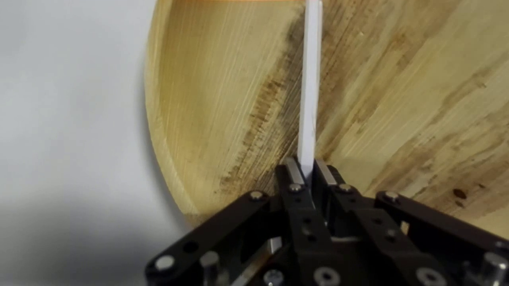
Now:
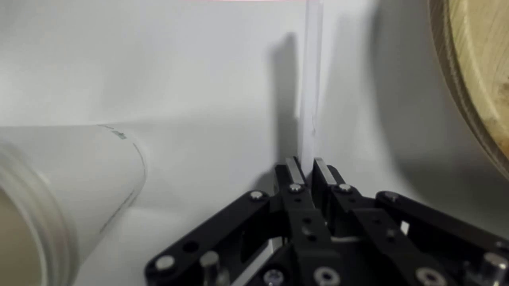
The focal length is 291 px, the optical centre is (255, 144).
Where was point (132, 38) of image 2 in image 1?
out of view
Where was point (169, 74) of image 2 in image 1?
out of view
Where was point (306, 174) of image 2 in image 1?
on the gripper
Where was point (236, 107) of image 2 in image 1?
[30, 195]
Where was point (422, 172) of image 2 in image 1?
hidden
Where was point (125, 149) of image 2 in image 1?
out of view
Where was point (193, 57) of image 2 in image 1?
out of view
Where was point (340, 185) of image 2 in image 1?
on the gripper
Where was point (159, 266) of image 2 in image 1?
on the gripper
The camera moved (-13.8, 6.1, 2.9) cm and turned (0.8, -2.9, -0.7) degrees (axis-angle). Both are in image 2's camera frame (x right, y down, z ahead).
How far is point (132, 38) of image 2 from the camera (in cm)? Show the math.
In image 1: out of view, so can't triangulate
Depth by eye ≈ 17.7 cm
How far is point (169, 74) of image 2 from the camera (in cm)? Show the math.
In image 1: out of view, so can't triangulate
Depth by eye ≈ 18.2 cm
